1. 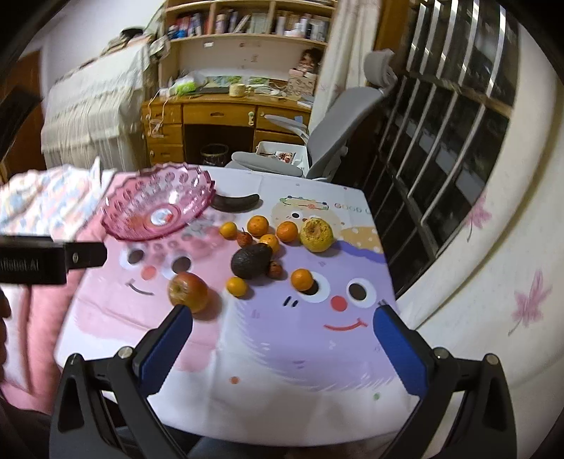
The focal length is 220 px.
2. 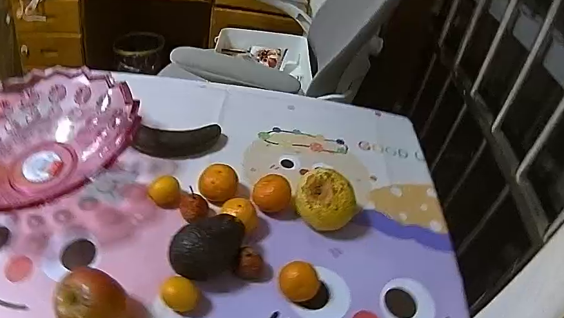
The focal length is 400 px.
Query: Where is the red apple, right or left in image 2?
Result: left
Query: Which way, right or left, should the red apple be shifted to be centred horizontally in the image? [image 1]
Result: right
